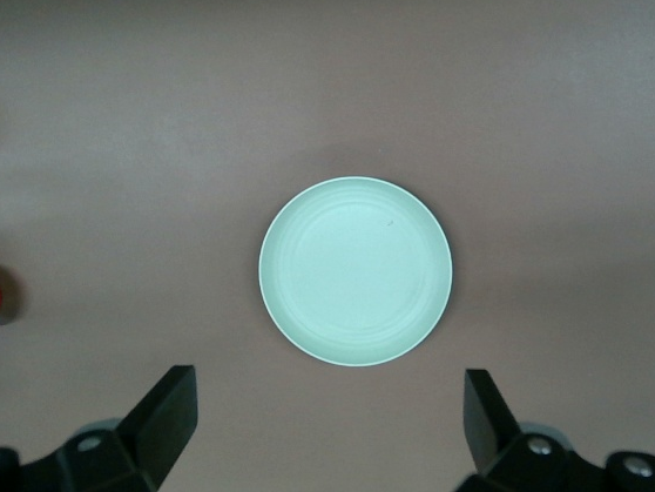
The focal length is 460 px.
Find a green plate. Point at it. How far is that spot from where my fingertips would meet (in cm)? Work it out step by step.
Where the fingertips would meet: pixel (334, 377), depth ~ 16.4 cm
Green plate: pixel (357, 265), depth ~ 55.5 cm
Forward = object depth - fingertip depth = 55.5 - 16.4 = 39.1 cm
Right of the fingertips ~ 0.2 cm
Down from the fingertips ~ 0.6 cm
Straight-line distance = sqrt(forward**2 + right**2 + down**2) = sqrt(39.1**2 + 0.2**2 + 0.6**2) = 39.1 cm
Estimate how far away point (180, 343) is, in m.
0.58
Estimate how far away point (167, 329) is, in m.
0.58
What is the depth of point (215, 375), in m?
0.58
